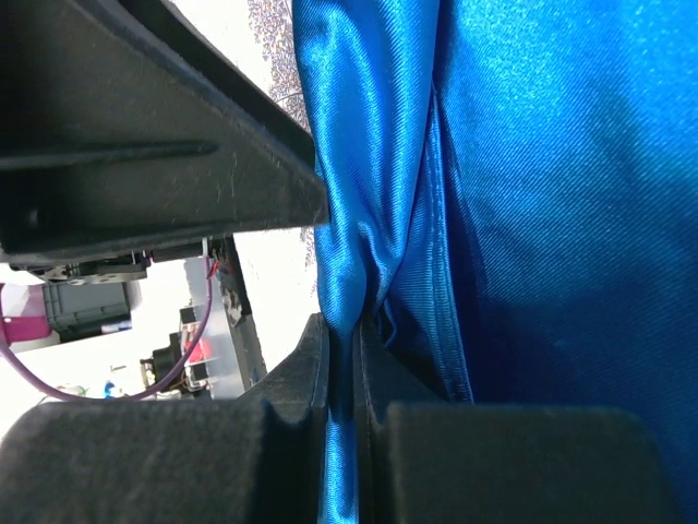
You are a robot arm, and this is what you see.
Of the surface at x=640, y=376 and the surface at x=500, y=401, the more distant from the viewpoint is the surface at x=500, y=401.
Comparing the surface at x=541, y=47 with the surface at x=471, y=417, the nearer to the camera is the surface at x=471, y=417.
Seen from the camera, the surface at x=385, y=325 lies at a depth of 12.7 cm.
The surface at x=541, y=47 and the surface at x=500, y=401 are 7.5 cm apart.
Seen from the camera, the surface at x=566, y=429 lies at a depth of 3.2 cm.
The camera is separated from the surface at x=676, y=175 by 6.2 cm.
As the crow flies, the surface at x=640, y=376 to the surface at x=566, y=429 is 5.1 cm.
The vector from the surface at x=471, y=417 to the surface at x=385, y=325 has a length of 9.4 cm.
